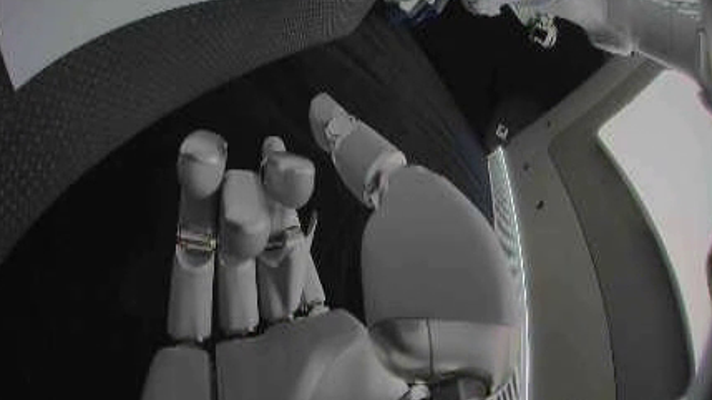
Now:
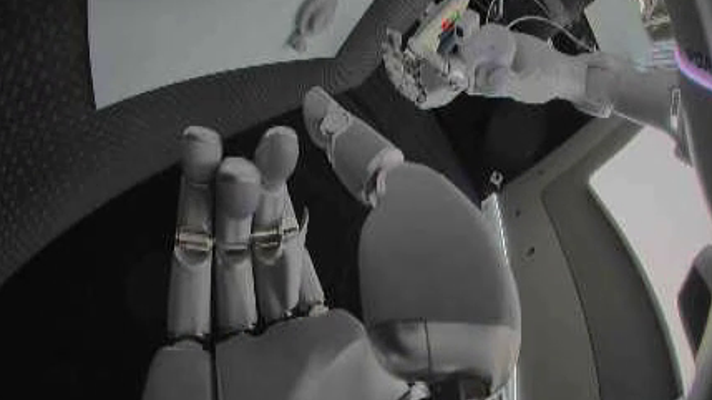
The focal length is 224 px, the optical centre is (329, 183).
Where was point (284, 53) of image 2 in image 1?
out of view
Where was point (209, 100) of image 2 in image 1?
[154, 51]
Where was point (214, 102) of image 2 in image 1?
[162, 53]
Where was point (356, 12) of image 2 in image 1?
out of view
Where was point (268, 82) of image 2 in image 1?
[229, 23]
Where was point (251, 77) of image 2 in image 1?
[204, 17]
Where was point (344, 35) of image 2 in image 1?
out of view
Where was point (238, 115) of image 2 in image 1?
[198, 68]
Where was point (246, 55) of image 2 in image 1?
out of view
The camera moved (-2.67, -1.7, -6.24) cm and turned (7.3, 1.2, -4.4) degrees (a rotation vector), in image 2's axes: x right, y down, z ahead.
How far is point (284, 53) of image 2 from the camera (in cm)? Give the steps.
In image 1: out of view, so can't triangulate
Depth ≈ 28.0 cm
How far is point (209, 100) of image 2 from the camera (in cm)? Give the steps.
In image 1: (154, 51)
Lens distortion: too large to triangulate
Depth ≈ 24.0 cm
